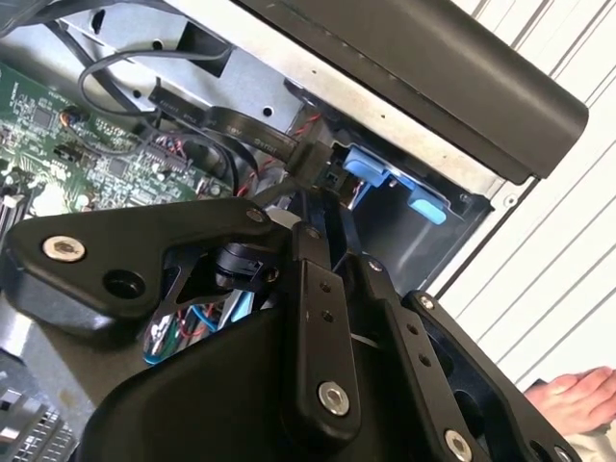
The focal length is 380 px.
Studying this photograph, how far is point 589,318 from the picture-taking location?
1.248ft

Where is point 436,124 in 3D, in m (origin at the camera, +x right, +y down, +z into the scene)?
(0.046, -0.037, 0.135)

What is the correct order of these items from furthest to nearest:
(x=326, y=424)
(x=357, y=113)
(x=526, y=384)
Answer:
(x=526, y=384) > (x=357, y=113) > (x=326, y=424)

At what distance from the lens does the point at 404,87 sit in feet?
0.42

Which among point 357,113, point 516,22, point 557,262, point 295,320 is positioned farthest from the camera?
point 557,262

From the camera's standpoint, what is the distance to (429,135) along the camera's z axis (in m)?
0.14

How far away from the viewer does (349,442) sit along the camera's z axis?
0.204 feet

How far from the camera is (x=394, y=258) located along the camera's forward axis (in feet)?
0.70

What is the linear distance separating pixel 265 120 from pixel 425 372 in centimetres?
15.7

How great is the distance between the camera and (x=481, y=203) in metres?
0.15

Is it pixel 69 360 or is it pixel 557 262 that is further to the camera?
pixel 557 262

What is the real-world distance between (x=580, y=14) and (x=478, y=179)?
0.728 feet

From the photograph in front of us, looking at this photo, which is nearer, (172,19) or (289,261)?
(289,261)

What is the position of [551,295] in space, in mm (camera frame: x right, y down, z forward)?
(237, 64, 365)

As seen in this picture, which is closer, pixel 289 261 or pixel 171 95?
pixel 289 261

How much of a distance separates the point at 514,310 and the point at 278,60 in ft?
1.16

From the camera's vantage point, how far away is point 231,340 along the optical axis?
0.08m

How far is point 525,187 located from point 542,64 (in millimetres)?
195

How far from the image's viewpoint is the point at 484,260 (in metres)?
0.35

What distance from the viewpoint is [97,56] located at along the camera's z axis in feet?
0.87

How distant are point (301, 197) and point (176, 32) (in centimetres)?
10.9

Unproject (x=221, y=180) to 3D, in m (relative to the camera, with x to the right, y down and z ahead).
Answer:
(-0.066, -0.038, 0.297)
